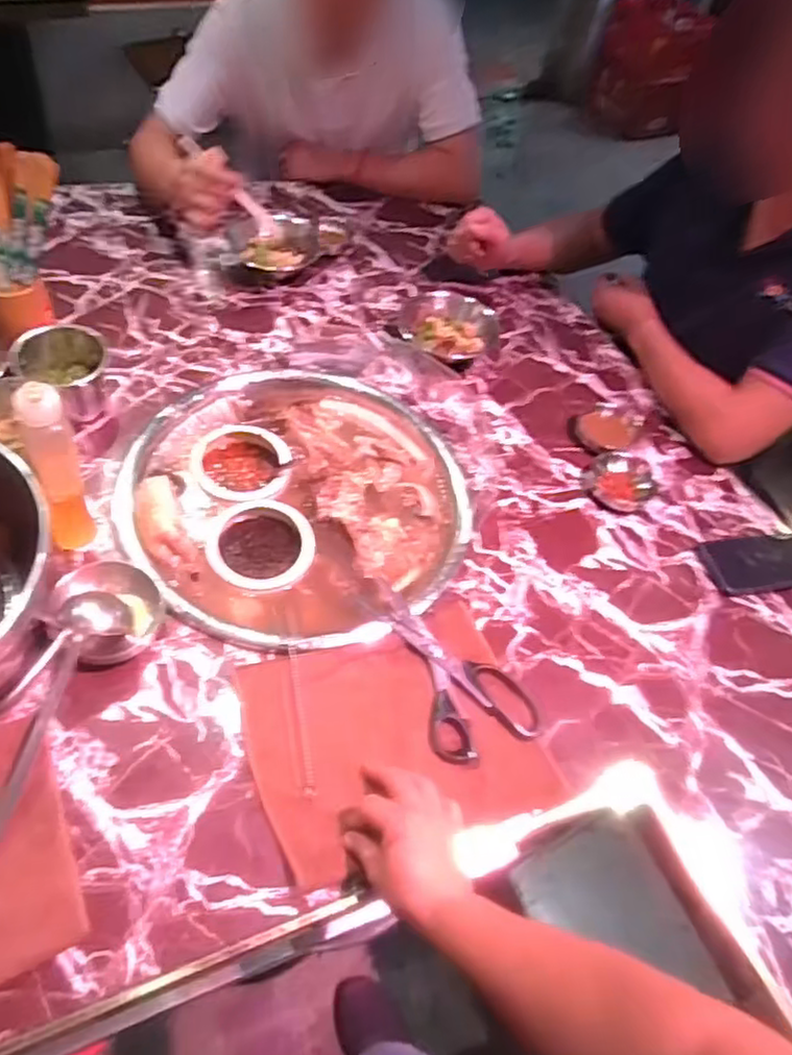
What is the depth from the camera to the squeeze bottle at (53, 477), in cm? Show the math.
Edges: (29, 381), (80, 550)
Actual size parallel to the image plane ≈ 19.1 cm
Size in pixels = √((80 - 29)² + (550 - 381)²) = 177 px
Focal length ≈ 700 px
Distance = focal length × actual size / size in pixels = 700 × 19.1 / 177 = 75.5 cm
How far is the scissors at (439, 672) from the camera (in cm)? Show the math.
Edges: (374, 578), (462, 765)
Actual size parallel to the image plane ≈ 22.8 cm
Size in pixels = √((462 - 374)² + (765 - 578)²) = 207 px
Distance = focal length × actual size / size in pixels = 700 × 22.8 / 207 = 77.1 cm
